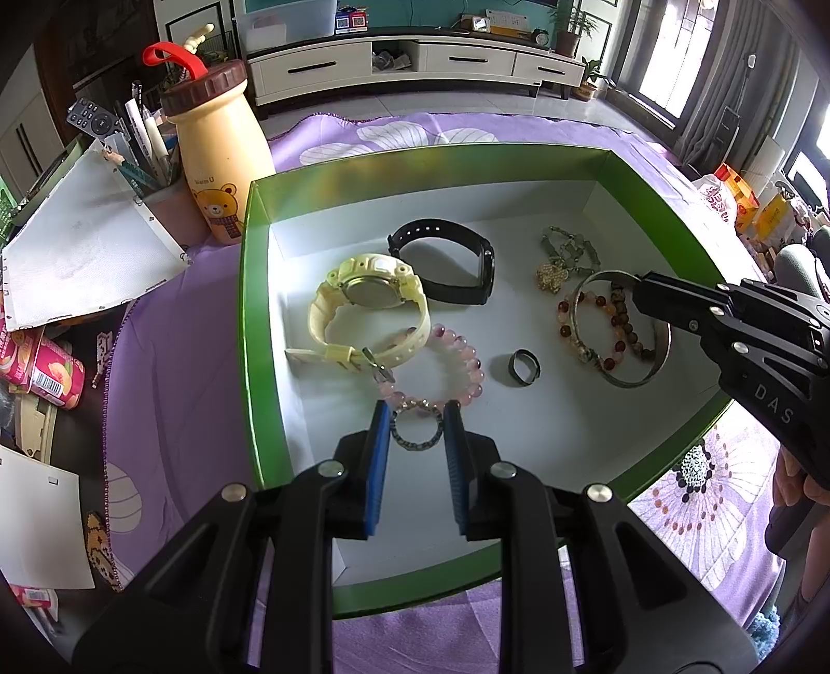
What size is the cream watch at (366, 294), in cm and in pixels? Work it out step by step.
True size ≈ 6.0 cm
Endpoints: (352, 370), (375, 253)
Size in the image = √((375 - 352)² + (370 - 253)²) = 119 px
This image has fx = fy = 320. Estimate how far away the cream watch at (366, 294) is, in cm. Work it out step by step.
Depth = focal length × true size / size in the image = 320 × 6.0 / 119 = 16.1 cm
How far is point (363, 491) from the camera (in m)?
0.07
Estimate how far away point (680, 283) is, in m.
0.12
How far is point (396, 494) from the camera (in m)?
0.14
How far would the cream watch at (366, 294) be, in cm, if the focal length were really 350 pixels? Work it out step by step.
Depth = focal length × true size / size in the image = 350 × 6.0 / 119 = 17.6 cm
